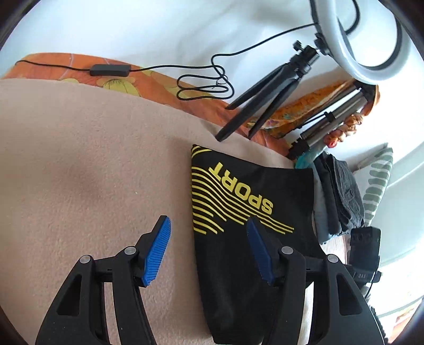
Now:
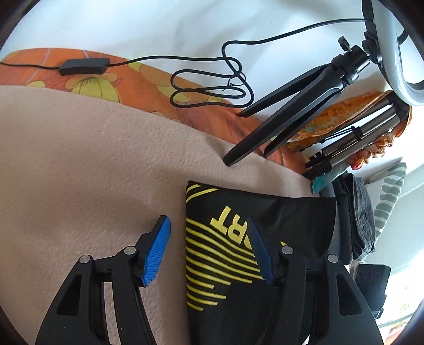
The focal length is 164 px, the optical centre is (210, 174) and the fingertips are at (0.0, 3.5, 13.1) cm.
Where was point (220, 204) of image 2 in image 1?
[215, 160]
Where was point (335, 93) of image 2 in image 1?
[292, 82]
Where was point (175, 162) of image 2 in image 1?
[182, 135]
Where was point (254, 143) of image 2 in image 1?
[237, 125]
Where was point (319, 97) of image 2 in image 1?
[279, 86]
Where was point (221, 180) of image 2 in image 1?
[215, 148]
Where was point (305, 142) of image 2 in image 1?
[285, 129]
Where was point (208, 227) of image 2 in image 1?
[207, 172]
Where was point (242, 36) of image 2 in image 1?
[225, 49]
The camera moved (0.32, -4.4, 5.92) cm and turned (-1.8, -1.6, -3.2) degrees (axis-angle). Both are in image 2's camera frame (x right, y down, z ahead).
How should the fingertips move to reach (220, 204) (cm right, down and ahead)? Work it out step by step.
Match in image 1: (215, 160)
Lens distortion: small
Without the rotation = (215, 160) rotated by (1.8, 1.6, 3.2) degrees = (221, 155)
Parallax in y = 155 - 204 = -49 px
Pixels from centre = 155 - 174 = -19 px
Depth = (focal length * move down - pixels from centre * move ahead) / parallax = (164 * (-4.4) - (-19) * 5.92) / (-49) = (-721.6 - (-112.48)) / (-49) = -609.12 / (-49) = 12.4 cm
Right of the camera = (x - centre x) * depth / focal length = (220 - 210) * 12.4 / 164 = 0.8 cm
Down from the camera = (y - centre y) * depth / focal length = (204 - 174) * 12.4 / 164 = 2.3 cm
Offset = (right, down, depth) - fingertips = (0.8, 2.3, 12.4) - (0.0, 3.5, 13.1) = (0.8, -1.2, -0.7) cm
Is that point where the fingertips would close? maybe
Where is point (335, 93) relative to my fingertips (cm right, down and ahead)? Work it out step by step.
Match in image 1: (292, 82)
Lens distortion: too large to triangulate
Depth by eye: about 11.3 cm
Right of the camera: about 12.5 cm
Down from the camera: about -8.1 cm
Offset = (right, down, depth) - fingertips = (12.5, -8.1, 11.3) - (0.0, 3.5, 13.1) = (12.5, -11.6, -1.8) cm
Is that point where the fingertips would close? no
